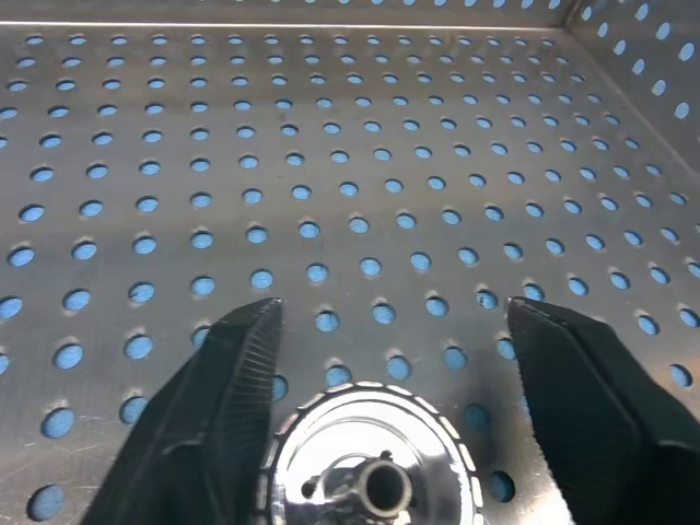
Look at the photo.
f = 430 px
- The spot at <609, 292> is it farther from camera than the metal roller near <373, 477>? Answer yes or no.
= Yes.
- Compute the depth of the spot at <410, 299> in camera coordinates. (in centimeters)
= 13.4
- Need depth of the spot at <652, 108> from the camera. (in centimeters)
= 20.4
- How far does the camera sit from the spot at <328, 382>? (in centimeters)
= 11.5
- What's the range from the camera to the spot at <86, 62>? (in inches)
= 7.0
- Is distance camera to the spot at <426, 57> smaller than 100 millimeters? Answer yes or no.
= No.
